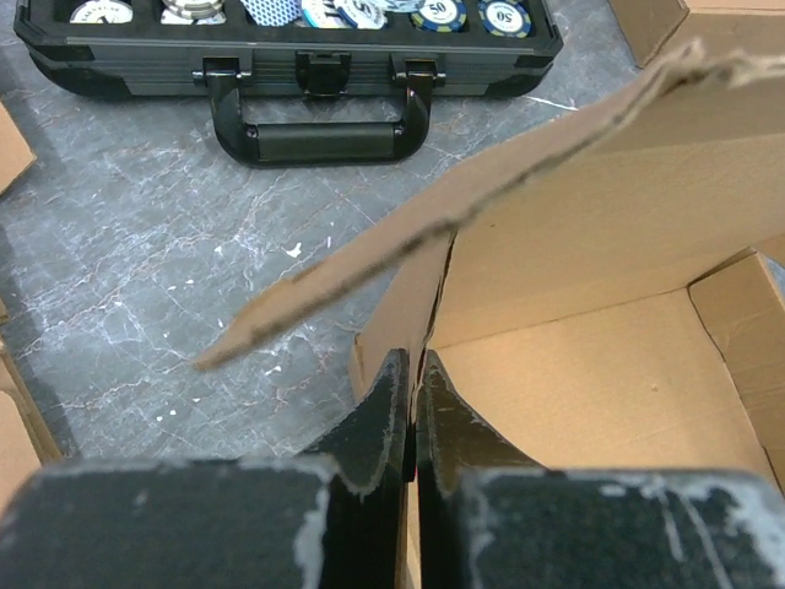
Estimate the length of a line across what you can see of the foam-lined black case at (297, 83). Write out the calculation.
Physical size ~ 31.1 cm
Edges: (57, 83), (537, 83)
Size in pixels = 537 - 57 = 480 px
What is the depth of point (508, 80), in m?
0.378
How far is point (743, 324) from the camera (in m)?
0.347
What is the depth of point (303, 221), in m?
0.345
